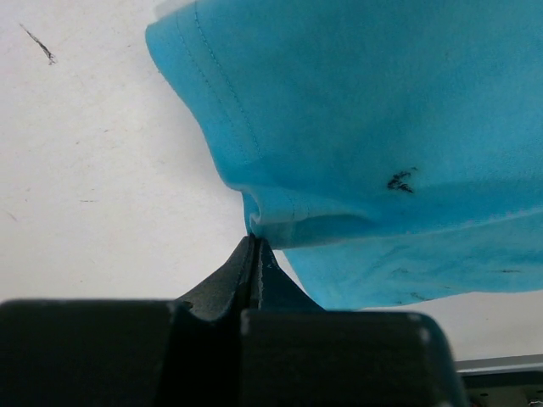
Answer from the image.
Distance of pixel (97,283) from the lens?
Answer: ~8.8 inches
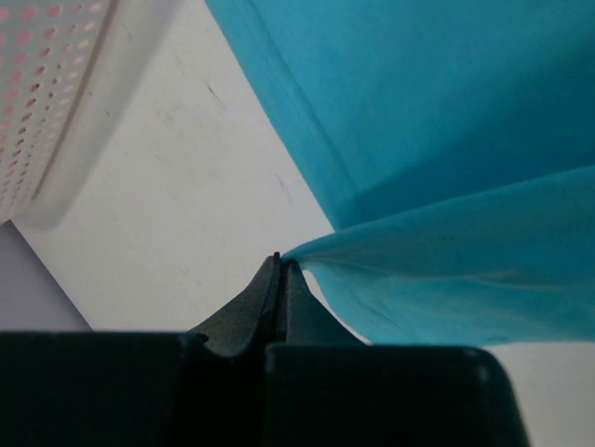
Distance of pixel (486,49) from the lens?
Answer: ~5.1 inches
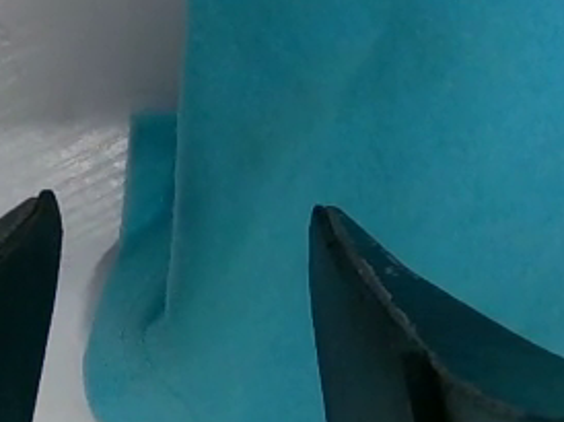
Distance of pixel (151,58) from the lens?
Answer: ~6.4 inches
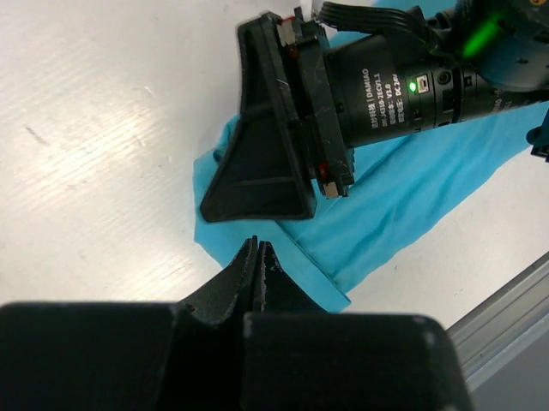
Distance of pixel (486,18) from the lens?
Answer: ~4.7 inches
